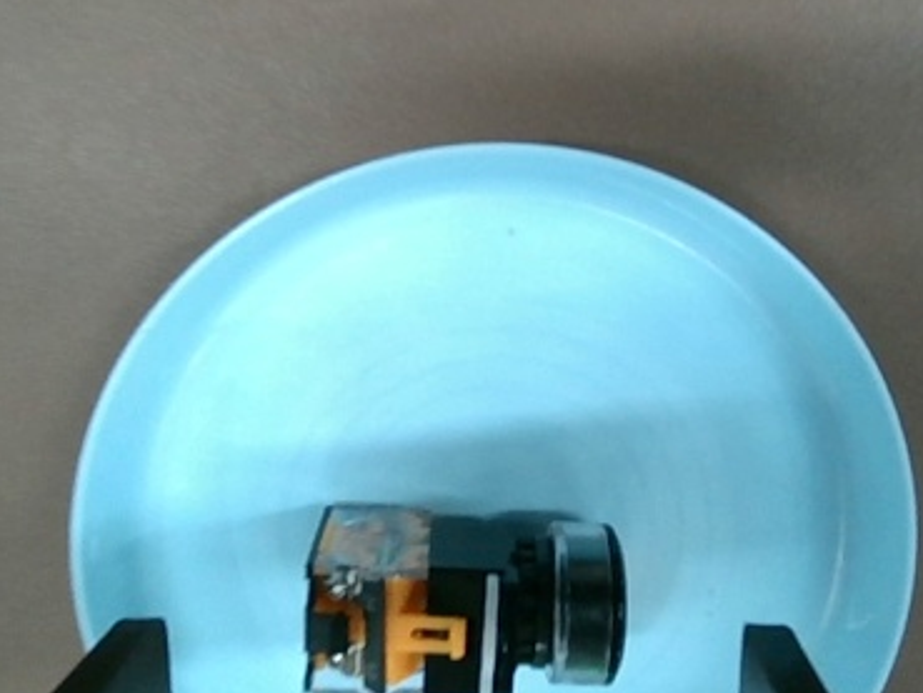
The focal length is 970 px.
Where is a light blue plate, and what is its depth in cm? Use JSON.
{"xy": [461, 326], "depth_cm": 21.7}
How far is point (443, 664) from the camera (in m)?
0.198
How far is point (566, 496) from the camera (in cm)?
22.7
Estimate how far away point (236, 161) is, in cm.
21.3
